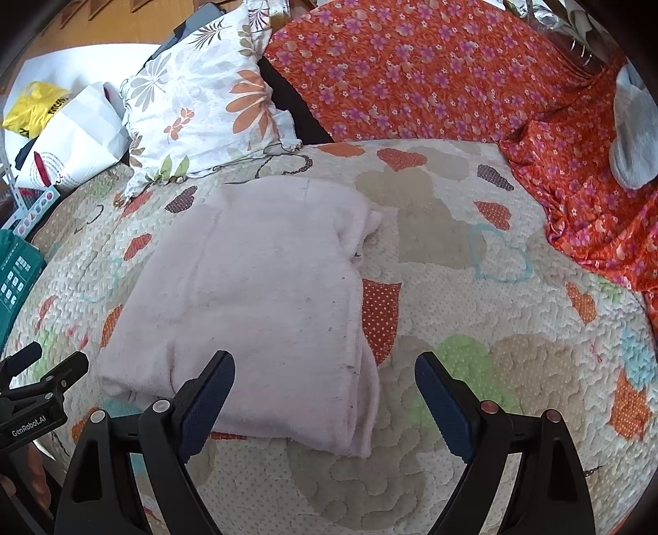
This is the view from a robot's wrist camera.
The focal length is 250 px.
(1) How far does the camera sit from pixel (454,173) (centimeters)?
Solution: About 34.6 cm.
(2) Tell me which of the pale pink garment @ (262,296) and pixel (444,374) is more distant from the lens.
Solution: The pale pink garment @ (262,296).
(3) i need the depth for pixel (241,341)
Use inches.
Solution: About 6.5 in.
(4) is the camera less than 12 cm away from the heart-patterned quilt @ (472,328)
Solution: No.
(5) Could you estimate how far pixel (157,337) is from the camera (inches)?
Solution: About 6.2 in.
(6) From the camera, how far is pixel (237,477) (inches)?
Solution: About 5.0 in.
